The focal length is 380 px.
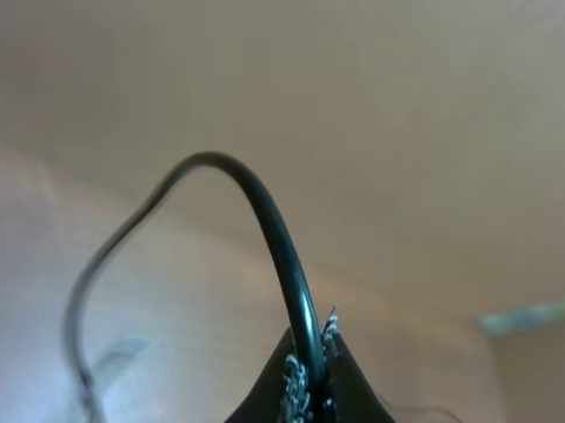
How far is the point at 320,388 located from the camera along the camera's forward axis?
2.90 inches

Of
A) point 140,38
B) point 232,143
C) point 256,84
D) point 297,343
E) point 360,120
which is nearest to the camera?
point 297,343

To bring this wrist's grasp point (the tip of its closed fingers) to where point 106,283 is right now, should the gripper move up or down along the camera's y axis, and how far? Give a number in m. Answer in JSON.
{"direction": "down", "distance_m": 0.053}

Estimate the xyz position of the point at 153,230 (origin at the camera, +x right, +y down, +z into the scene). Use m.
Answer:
(-0.175, 0.027, 0.542)

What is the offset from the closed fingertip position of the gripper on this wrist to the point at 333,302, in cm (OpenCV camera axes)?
(8.9, 13.7, 61.7)

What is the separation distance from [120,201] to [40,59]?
20.4 cm

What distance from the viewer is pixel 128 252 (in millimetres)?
509

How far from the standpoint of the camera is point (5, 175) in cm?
45.7

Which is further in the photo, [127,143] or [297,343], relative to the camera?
[127,143]

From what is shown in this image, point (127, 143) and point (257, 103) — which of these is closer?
point (257, 103)

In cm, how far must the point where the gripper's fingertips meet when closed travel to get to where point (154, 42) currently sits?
34.2

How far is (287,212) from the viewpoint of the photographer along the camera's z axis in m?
0.58

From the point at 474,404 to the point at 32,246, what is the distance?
0.96 m

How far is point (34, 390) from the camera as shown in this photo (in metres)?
0.39

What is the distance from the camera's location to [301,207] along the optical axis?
57.3 cm

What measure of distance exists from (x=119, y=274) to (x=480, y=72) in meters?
0.47

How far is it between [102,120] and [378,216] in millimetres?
397

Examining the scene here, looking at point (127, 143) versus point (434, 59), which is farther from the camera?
point (127, 143)

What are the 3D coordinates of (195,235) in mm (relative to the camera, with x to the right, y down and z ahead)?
(-127, 36, 583)

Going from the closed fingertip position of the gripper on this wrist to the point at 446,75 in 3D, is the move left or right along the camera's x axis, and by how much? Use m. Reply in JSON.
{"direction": "right", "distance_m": 0.159}

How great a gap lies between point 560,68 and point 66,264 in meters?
0.57

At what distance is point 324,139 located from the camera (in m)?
0.46

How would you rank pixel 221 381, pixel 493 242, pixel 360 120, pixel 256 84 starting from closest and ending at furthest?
pixel 256 84 < pixel 360 120 < pixel 221 381 < pixel 493 242

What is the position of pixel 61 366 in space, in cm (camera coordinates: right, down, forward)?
(-22.7, 16.0, 41.4)

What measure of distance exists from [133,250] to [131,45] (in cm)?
26.1

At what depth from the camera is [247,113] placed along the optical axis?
0.42 m

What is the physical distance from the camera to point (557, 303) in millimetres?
932
